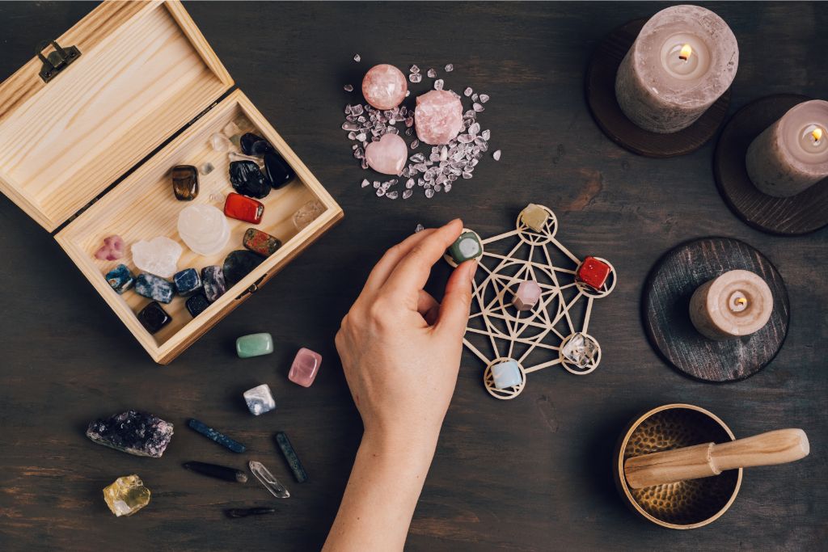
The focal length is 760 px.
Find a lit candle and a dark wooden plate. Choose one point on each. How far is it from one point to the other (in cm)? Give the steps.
Lit candle: pixel (677, 69), depth ≈ 55.7 cm
Dark wooden plate: pixel (627, 127), depth ≈ 59.4 cm
Gap across the image ≈ 4.3 cm
Depth gap = 59.4 − 55.7 = 3.7 cm
Distance = √(gap across the image² + depth gap²) = √(4.3² + 3.7²) = 5.7 cm
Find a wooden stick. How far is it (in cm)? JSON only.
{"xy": [716, 458], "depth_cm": 49.6}
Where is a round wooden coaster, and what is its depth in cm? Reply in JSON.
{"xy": [677, 312], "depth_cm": 58.2}
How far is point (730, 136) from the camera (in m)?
0.594
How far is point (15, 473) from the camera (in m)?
0.597
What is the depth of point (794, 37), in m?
0.603
